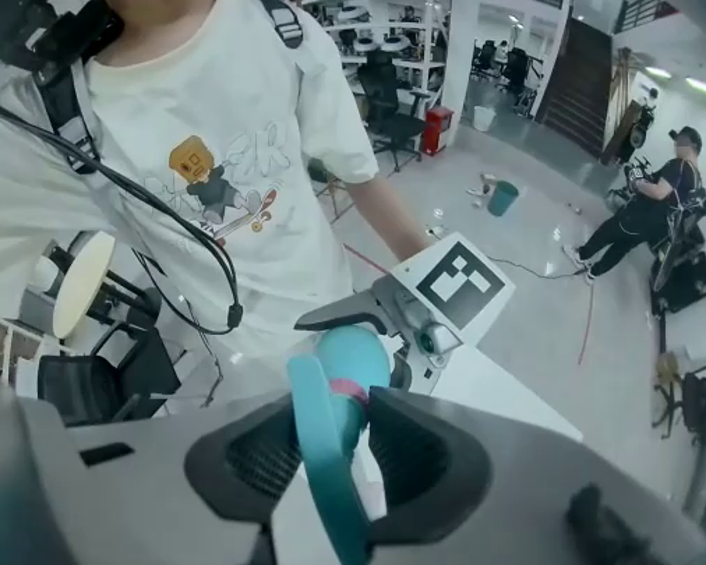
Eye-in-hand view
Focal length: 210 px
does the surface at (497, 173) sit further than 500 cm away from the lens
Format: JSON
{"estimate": false}
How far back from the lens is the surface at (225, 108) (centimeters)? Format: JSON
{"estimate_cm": 16.5}
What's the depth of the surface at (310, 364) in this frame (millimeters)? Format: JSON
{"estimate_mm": 91}
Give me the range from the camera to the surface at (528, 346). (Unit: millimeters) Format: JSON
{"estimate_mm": 1262}
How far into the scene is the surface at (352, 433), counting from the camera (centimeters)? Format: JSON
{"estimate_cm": 9.2}
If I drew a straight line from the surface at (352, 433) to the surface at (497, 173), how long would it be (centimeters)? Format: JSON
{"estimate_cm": 310.3}
